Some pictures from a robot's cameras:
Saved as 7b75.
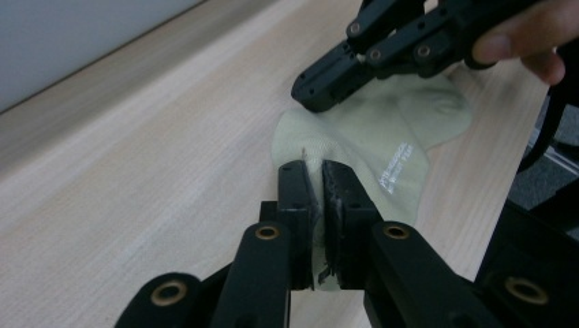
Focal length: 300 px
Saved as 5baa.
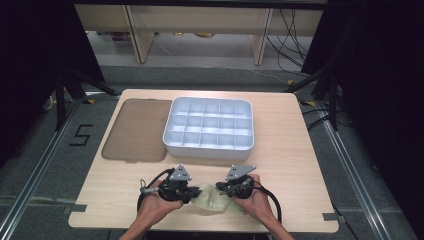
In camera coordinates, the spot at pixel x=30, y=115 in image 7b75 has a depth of 0.154 m.
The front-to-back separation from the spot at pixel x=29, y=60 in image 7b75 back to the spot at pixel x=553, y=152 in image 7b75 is 0.910 m.
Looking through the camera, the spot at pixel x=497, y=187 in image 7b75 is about 0.184 m away.
